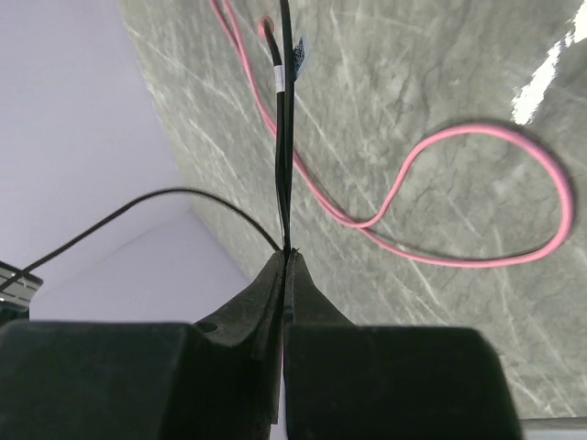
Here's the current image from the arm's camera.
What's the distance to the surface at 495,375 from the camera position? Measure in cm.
3.2
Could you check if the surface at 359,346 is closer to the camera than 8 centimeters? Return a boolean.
true
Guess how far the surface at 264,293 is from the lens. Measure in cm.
9.9
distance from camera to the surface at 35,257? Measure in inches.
31.0
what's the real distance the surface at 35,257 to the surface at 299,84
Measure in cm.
80.0
